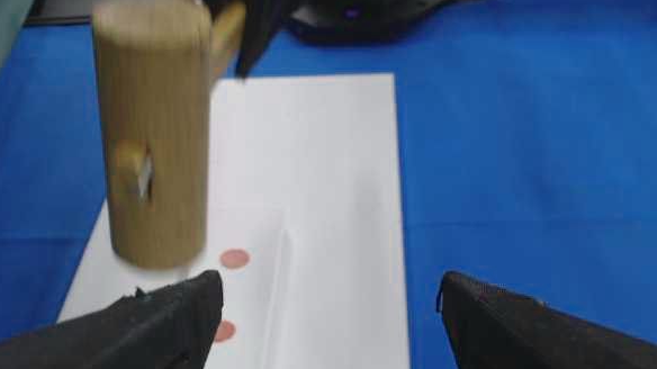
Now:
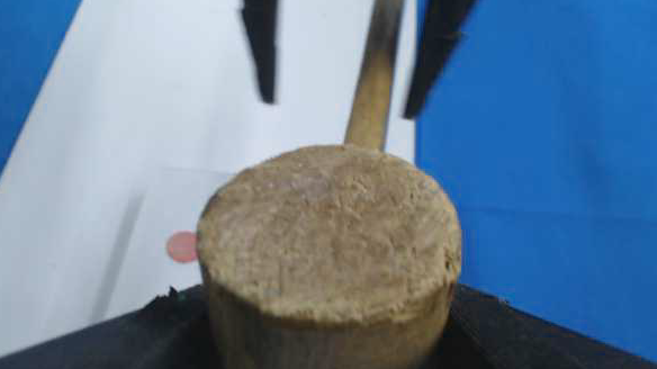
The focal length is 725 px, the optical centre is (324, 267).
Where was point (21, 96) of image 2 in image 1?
[97, 177]
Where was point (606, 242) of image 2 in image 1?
[551, 236]
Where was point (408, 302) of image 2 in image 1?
moved
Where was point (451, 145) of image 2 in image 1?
[426, 182]
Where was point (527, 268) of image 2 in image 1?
[489, 259]
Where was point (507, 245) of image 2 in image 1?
[474, 245]
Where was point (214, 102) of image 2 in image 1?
[243, 168]
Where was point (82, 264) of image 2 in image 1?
[154, 283]
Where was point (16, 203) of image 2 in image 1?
[101, 247]
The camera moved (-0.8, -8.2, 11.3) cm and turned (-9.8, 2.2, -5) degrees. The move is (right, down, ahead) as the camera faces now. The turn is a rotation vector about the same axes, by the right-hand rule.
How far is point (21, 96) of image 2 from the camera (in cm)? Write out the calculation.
In image 1: (97, 177)
Lens distortion: small
Without the rotation = (97, 177) rotated by (9.8, -2.2, 5) degrees = (71, 23)
Shift in y = 23 − 96 = -73 px
Pixels from centre = 23 − 267 = -244 px
Depth = (focal length × move down − pixels from centre × move ahead) ÷ shift = (725 × (-8.2) − (-244) × 11.3) ÷ (-73) = (-5945 − (-2757.2)) ÷ (-73) = -3187.8 ÷ (-73) = 43.7 cm
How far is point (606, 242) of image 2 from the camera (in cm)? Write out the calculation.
In image 1: (551, 236)
Lens distortion: small
Without the rotation = (551, 236) rotated by (9.8, -2.2, 5) degrees = (532, 130)
Shift in y = 130 − 242 = -112 px
Pixels from centre = 130 − 267 = -137 px
Depth = (focal length × move down − pixels from centre × move ahead) ÷ shift = (725 × (-8.2) − (-137) × 11.3) ÷ (-112) = (-5945 − (-1548.1)) ÷ (-112) = -4396.9 ÷ (-112) = 39.3 cm
